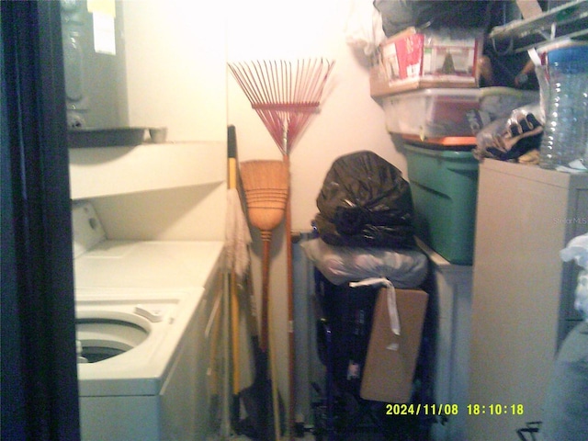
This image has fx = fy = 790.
From the lens, the cardboard box at (402, 352) is about 2.76 m away.
Along the camera's viewing axis, the green storage tub at (444, 200) is 2.76 m out.
Weighing the point at (240, 18) against the plastic storage bin at (450, 109) for camera distance, the nearer is the plastic storage bin at (450, 109).
From where the picture was taken, the red box at (427, 61) is about 2.59 m away.
The scene depth at the white plastic bag at (367, 264) is 2.73 m.
The point at (176, 53) has a depth from the camera of 3.07 m.
The distance from the camera to the point at (340, 332) is 2.80 m.
In this image, the depth of the point at (349, 290) is roughly 2.73 m.
